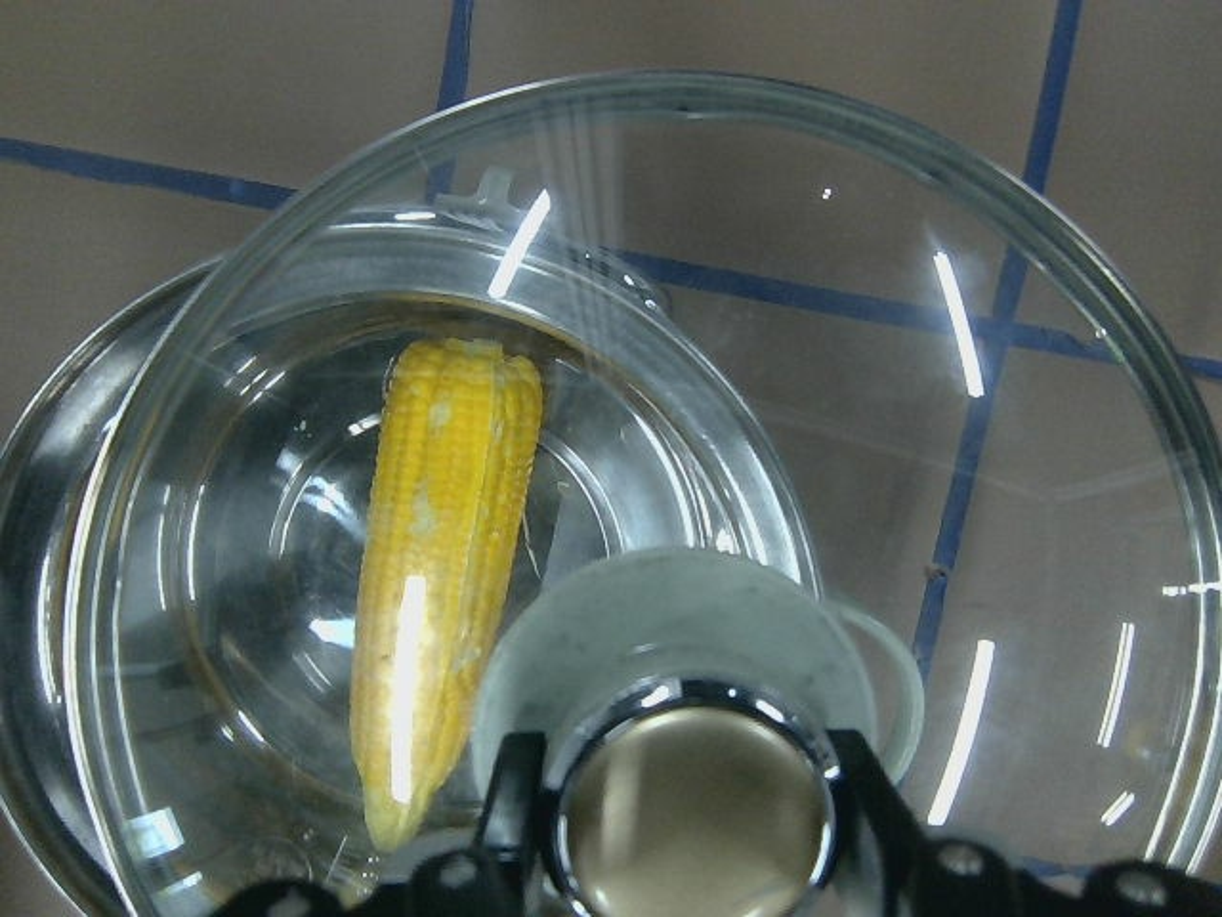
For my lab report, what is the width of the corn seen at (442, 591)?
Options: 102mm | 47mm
47mm
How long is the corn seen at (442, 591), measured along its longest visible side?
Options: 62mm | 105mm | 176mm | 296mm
176mm
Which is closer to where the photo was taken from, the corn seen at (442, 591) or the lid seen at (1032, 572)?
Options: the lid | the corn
the corn
